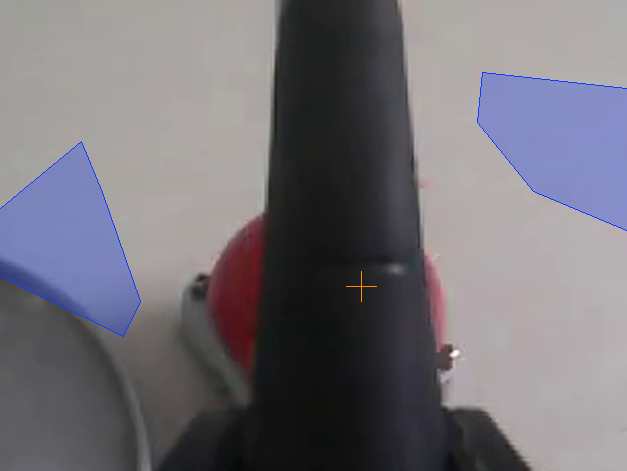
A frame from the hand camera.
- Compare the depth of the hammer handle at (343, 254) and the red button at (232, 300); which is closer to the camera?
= hammer handle
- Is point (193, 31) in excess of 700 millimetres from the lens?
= No.
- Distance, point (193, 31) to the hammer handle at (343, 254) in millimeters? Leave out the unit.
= 461
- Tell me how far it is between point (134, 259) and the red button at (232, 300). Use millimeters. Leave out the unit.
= 90
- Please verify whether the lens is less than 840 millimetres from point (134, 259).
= Yes.
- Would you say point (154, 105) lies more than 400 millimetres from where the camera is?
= Yes.
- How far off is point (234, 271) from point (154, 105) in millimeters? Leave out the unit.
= 163
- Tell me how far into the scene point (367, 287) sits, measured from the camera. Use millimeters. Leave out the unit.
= 100
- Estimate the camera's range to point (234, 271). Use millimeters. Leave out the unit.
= 369
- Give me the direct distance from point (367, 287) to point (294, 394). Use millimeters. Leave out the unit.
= 13
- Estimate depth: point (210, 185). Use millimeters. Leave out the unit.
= 473
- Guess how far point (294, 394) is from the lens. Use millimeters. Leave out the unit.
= 97
